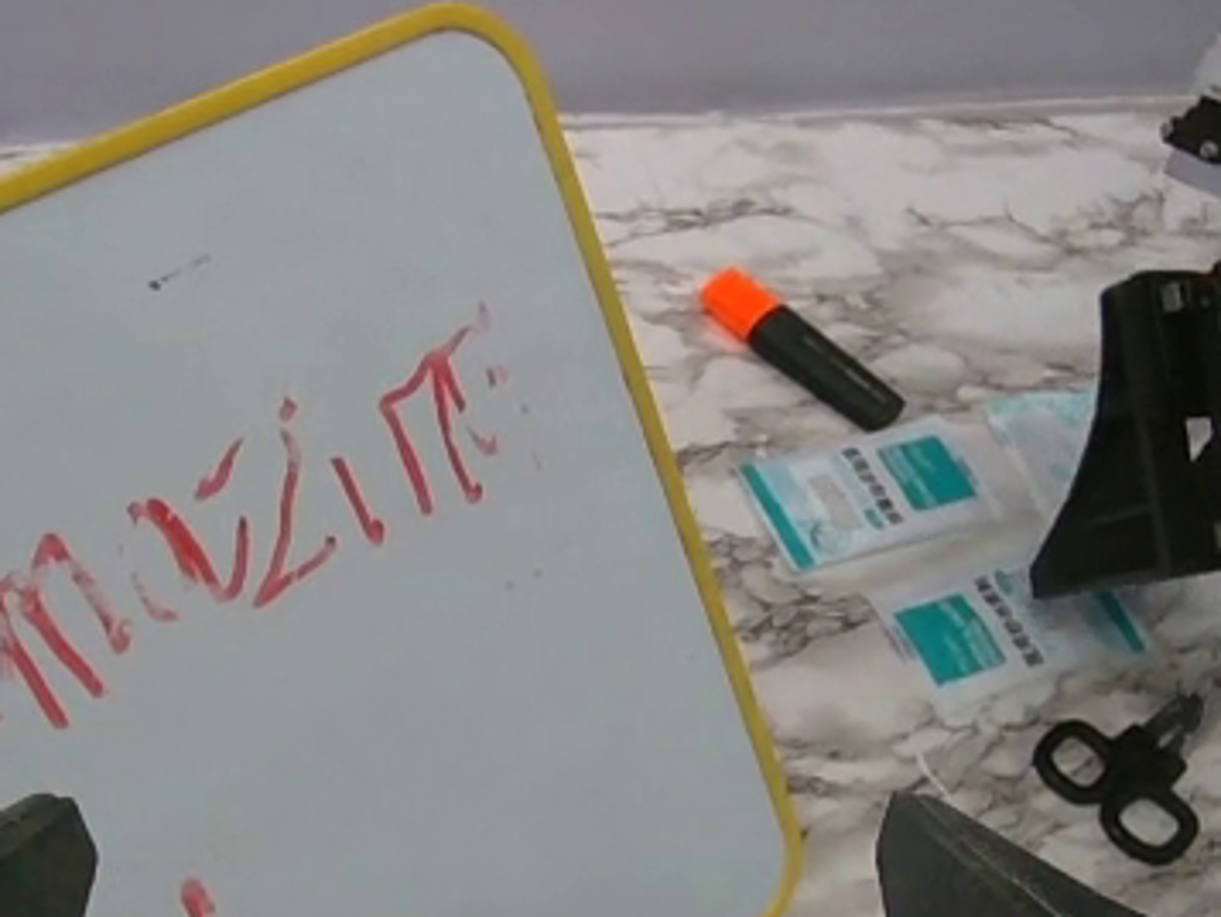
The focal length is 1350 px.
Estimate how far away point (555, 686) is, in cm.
35.4
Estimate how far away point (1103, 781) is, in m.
0.49
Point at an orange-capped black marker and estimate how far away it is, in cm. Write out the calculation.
Position in the image: (733, 295)
Opposite edges: (709, 282), (891, 421)
Span in pixels = √((891 − 709)² + (421 − 282)²) = 229 px
True span ≈ 10.7 cm
Distance from the camera = focal length × true span ÷ span in pixels = 1350 × 10.7 ÷ 229 = 63.1 cm
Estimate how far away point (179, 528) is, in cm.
28.8
